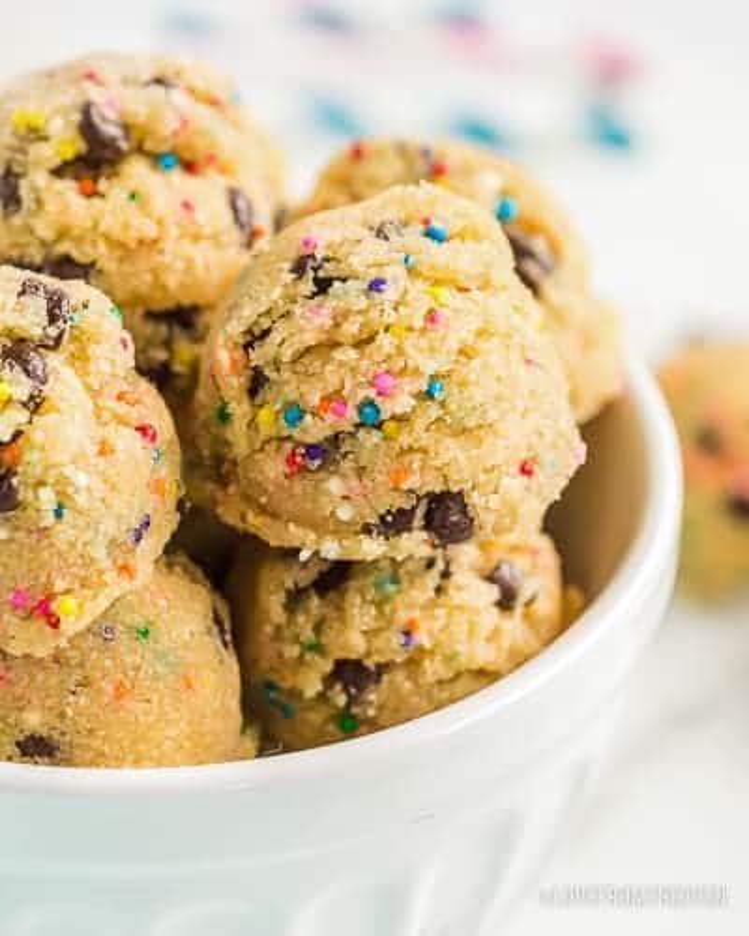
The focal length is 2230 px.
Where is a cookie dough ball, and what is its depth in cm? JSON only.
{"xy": [386, 384], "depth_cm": 24.8}
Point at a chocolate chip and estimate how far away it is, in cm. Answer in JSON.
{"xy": [53, 309], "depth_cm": 24.7}
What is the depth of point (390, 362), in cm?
24.9
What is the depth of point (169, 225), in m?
0.27
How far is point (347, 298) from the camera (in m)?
0.25
